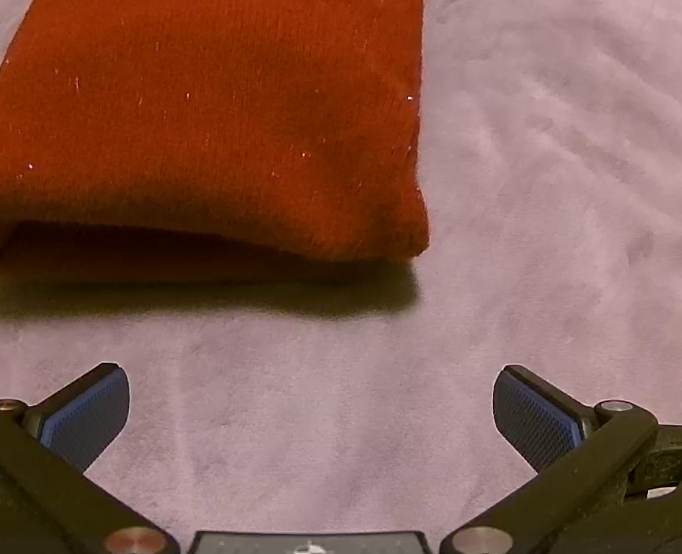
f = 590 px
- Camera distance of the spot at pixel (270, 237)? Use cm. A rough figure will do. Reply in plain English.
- The distance from the camera to the spot at pixel (270, 237) is 24 cm.
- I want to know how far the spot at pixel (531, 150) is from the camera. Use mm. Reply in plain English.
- The range from the camera to the spot at pixel (531, 150) is 323 mm.
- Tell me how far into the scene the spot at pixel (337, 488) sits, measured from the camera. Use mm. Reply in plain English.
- The spot at pixel (337, 488) appears at a camera distance of 241 mm.
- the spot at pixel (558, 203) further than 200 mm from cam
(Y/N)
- Y
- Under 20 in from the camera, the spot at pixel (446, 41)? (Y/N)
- Y
